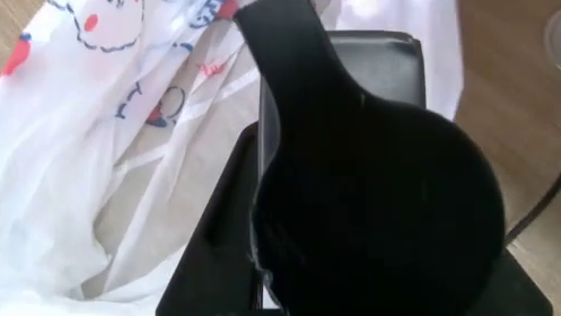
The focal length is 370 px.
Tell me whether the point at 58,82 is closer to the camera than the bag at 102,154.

Yep

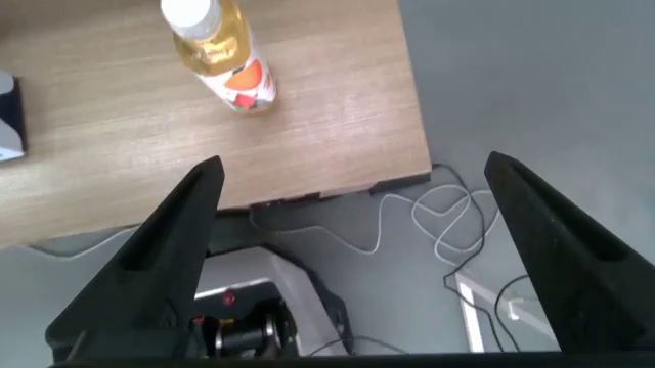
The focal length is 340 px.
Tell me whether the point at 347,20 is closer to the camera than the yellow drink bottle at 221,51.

Nope

